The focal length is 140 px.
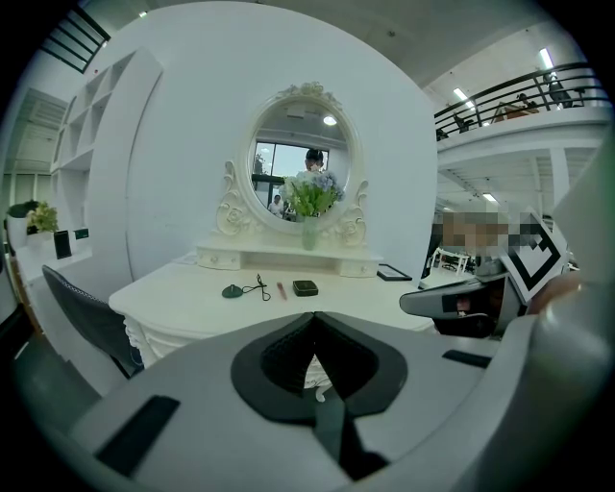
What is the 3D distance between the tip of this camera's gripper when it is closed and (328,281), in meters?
0.42

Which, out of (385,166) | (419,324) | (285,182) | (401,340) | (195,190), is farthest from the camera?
(385,166)

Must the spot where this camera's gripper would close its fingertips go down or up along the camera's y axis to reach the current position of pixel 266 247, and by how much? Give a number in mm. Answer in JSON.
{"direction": "up", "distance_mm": 40}

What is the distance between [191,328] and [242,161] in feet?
1.89

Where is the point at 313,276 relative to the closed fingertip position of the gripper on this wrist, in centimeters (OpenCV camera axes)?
(0.9, 7.1, 43.4)

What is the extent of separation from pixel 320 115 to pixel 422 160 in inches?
26.66

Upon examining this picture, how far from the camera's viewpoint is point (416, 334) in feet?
0.21

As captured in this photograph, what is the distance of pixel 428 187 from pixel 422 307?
992 millimetres

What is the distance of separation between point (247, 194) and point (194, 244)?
35.6cm

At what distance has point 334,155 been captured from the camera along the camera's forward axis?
2.006ft

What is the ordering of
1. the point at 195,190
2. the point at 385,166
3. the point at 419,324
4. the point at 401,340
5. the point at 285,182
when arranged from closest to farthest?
the point at 401,340
the point at 419,324
the point at 285,182
the point at 195,190
the point at 385,166

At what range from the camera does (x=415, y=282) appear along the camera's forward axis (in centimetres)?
88.1

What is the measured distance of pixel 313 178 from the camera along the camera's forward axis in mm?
442

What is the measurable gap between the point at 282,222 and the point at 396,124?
0.84m

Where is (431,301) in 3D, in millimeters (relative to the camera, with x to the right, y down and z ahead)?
(127, 60, 119)

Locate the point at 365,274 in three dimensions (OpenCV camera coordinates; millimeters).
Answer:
(231, 126, 568)

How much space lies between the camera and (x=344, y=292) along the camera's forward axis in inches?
17.36

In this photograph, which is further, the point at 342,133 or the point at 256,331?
the point at 342,133

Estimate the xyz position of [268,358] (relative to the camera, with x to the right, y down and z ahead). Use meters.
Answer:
(-0.019, 0.055, 0.057)

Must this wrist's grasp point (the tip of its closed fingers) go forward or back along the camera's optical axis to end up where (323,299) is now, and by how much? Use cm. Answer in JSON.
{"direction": "forward", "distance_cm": 28.1}

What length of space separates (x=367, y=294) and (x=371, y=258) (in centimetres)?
17.0

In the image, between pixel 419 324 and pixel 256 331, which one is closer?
pixel 256 331

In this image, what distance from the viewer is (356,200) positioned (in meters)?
0.62

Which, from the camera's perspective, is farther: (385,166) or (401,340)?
(385,166)

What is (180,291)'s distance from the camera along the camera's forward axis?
30.1cm

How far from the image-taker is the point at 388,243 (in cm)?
73.5

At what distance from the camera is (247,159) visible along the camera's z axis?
1.718 feet
